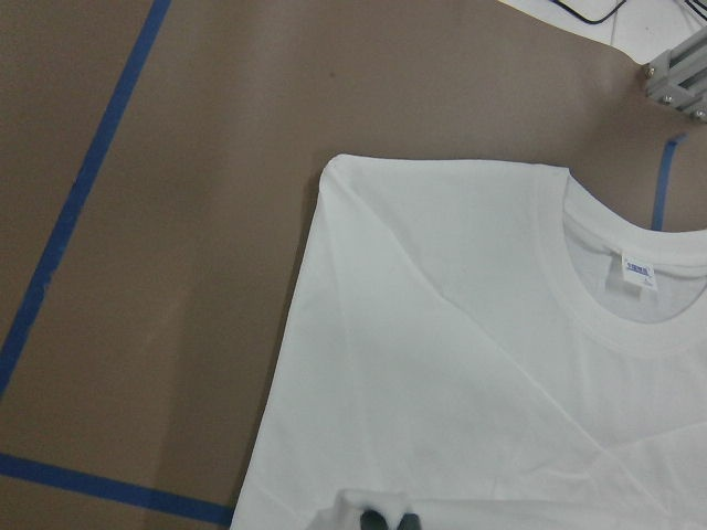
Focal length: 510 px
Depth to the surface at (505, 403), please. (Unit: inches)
Close to 13.5 inches.
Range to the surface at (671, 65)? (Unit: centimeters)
The depth is 40.3 centimeters.
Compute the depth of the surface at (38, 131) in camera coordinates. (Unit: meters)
0.304 meters or so.
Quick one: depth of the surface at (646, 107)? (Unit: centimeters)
Roughly 42.5 centimeters from the viewpoint.
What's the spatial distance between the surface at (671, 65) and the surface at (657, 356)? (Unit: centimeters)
I get 22.8 centimeters.
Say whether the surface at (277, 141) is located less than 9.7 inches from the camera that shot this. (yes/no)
No.
